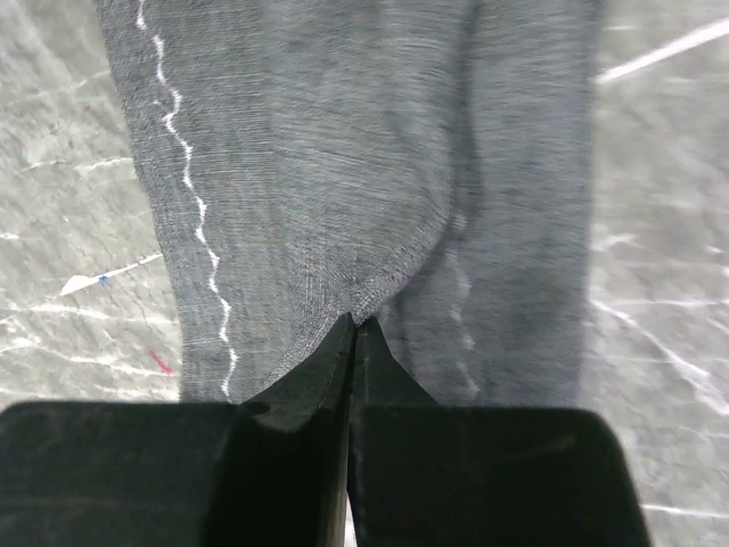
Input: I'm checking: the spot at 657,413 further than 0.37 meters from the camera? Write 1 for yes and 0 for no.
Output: 0
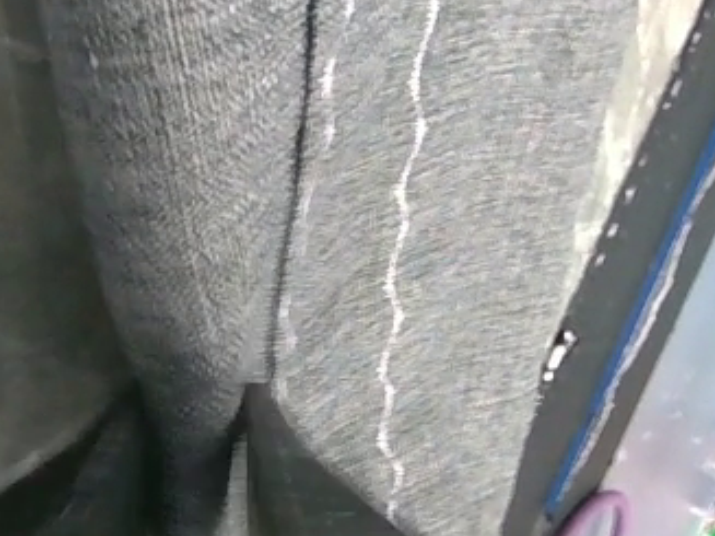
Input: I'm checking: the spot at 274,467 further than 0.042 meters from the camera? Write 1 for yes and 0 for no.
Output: 1
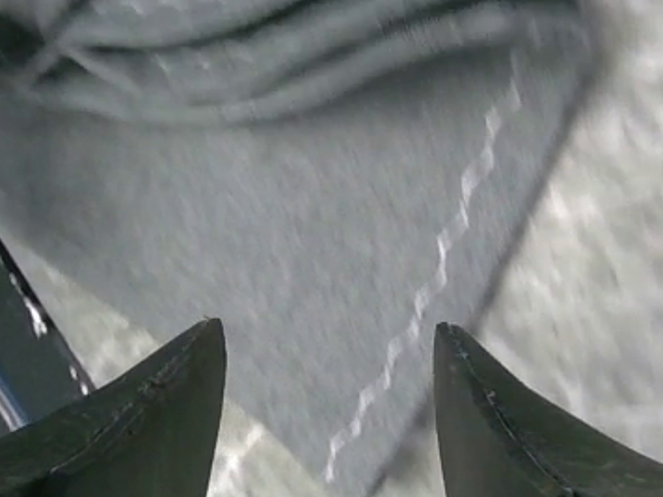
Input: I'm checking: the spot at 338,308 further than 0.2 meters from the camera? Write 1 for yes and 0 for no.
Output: 1
